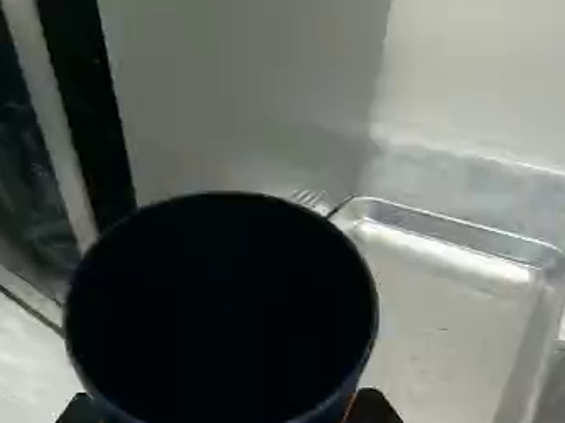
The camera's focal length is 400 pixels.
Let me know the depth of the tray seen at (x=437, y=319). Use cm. Around 39.4 centimetres.
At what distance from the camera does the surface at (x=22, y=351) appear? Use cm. 31.8 centimetres or so.
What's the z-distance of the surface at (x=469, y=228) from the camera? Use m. Depth: 0.493 metres.
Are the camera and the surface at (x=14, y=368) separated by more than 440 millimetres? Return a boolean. false
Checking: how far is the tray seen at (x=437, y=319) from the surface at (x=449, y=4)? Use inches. About 12.5 inches.
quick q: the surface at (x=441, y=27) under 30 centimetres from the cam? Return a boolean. false
